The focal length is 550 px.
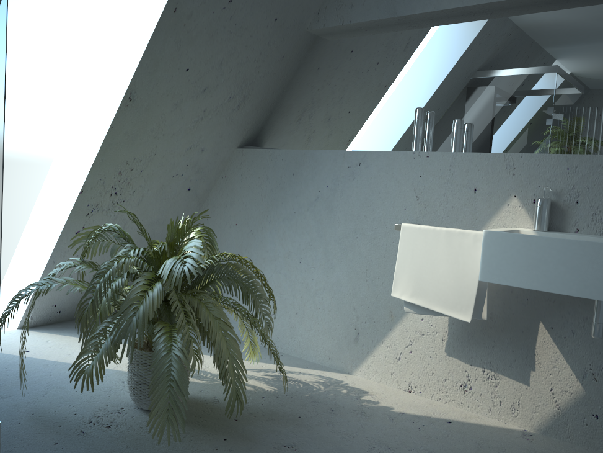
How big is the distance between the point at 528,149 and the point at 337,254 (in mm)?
1125

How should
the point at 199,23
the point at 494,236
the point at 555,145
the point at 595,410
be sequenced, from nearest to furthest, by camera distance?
the point at 494,236
the point at 595,410
the point at 555,145
the point at 199,23

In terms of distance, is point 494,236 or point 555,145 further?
point 555,145

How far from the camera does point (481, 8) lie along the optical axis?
103 inches

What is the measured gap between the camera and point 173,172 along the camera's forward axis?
3.33 metres

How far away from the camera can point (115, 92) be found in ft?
9.03

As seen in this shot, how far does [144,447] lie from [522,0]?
247cm

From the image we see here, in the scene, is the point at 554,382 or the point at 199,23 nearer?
the point at 554,382

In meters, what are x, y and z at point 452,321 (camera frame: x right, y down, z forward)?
(0.73, 0.46, 2.67)

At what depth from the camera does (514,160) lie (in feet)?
8.12

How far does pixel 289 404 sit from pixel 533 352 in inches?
44.3

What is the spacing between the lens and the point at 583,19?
7.88ft

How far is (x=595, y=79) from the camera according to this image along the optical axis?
2.38 meters

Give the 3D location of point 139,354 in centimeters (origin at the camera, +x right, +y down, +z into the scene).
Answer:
(-69, 54, 234)

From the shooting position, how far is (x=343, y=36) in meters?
3.17

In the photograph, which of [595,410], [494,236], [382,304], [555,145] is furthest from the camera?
[382,304]

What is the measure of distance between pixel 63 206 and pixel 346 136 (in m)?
1.65

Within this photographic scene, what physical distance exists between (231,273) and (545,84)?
1.66m

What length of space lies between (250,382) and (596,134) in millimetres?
1993

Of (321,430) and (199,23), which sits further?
(199,23)

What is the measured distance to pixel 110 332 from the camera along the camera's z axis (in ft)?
6.76

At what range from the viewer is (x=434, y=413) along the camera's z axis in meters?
2.58

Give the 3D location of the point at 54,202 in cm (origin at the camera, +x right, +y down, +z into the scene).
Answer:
(-142, -14, 314)
